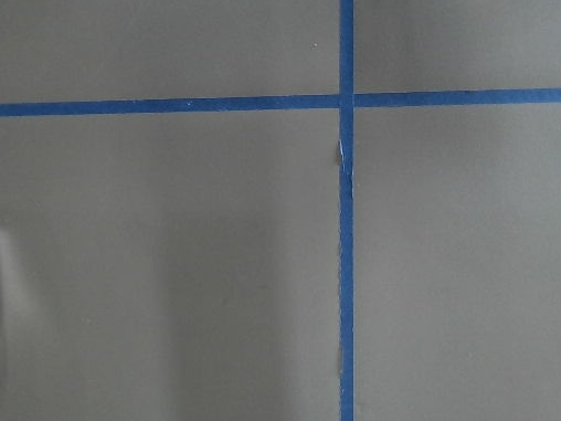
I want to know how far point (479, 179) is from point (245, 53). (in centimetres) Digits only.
19.5

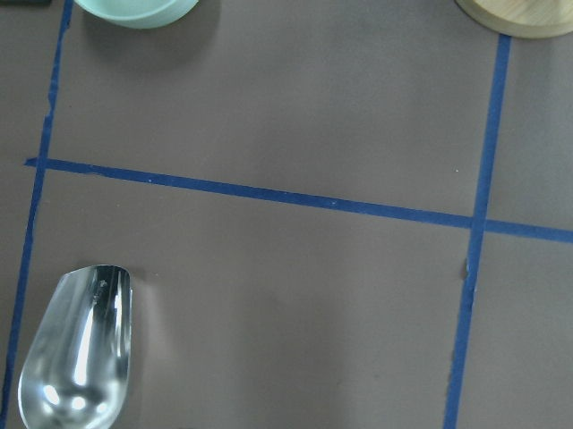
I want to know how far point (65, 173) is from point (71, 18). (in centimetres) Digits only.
15.1

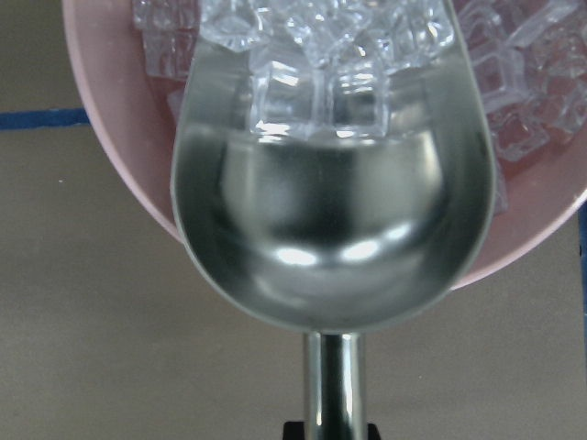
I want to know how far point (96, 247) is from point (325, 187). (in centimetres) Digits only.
15.7

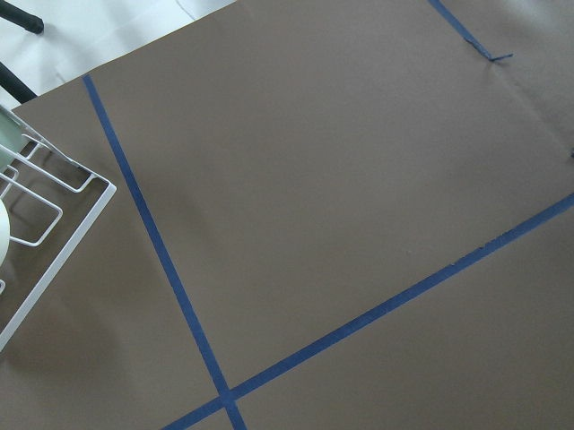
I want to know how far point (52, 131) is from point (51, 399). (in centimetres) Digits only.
28.3

